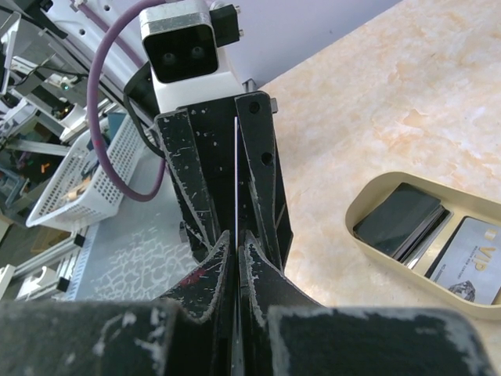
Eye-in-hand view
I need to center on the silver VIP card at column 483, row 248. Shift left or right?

right

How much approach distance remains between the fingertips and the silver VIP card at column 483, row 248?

about 8.7 cm

